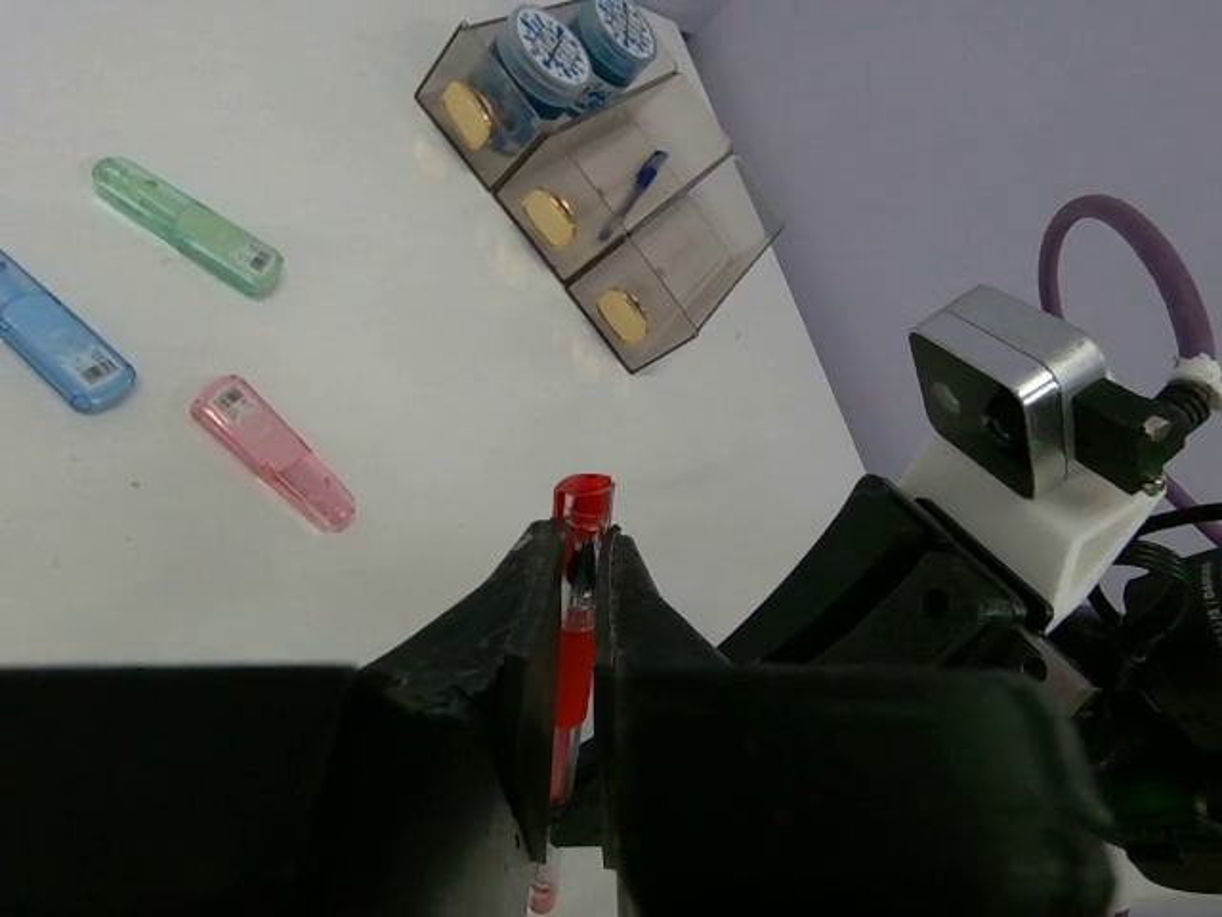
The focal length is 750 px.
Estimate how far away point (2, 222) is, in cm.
30.3
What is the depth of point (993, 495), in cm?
19.3
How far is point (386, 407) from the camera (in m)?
0.394
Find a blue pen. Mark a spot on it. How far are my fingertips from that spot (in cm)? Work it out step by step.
Where the fingertips would meet: at (580, 549), depth ~ 14.9 cm
Blue pen: at (62, 348), depth ~ 29.0 cm
Forward = object depth - fingertip depth = 29.0 - 14.9 = 14.1 cm
Right of the fingertips ~ -20.9 cm
Down from the fingertips ~ -6.2 cm
Straight-line distance = sqrt(forward**2 + right**2 + down**2) = sqrt(14.1**2 + (-20.9)**2 + (-6.2)**2) = 26.0 cm
